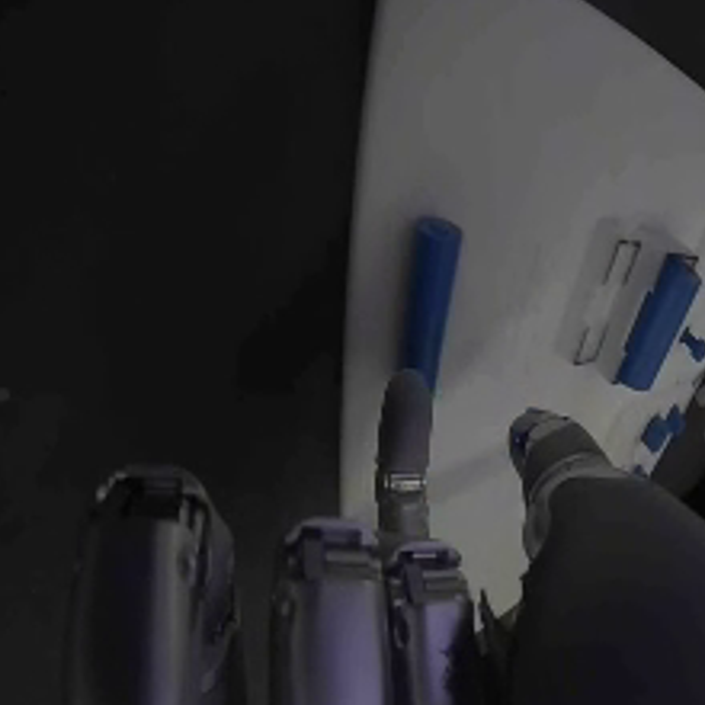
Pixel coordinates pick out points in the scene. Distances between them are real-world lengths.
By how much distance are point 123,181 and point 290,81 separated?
43 mm

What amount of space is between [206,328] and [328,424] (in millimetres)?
58

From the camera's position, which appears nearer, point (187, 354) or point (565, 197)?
point (187, 354)

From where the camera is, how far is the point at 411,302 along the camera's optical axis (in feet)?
0.452

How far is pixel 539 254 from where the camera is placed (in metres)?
0.168

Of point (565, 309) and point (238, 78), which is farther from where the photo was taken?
point (565, 309)

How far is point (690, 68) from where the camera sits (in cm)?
15.1

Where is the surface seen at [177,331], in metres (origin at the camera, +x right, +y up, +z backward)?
(-0.050, 0.006, -0.123)

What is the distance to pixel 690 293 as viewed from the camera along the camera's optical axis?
171 millimetres

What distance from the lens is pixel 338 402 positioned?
163mm

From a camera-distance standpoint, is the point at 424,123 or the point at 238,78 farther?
the point at 424,123

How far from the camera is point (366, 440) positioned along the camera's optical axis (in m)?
0.173

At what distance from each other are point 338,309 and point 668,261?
159mm

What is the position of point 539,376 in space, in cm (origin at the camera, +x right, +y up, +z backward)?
(9.4, -0.7, -20.6)

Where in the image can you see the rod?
(434, 290)

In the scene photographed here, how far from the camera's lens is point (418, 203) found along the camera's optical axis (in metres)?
0.135

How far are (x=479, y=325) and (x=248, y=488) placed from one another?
0.103m

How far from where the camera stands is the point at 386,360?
15.8 cm
